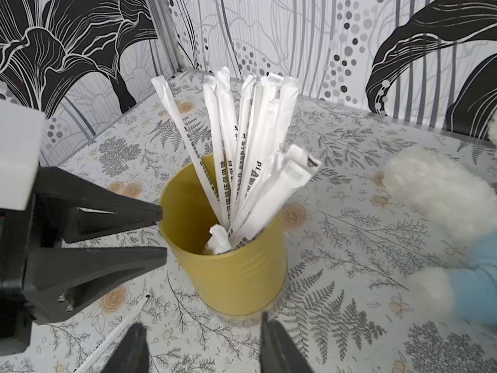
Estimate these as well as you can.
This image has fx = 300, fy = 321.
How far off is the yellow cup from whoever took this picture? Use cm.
26.7

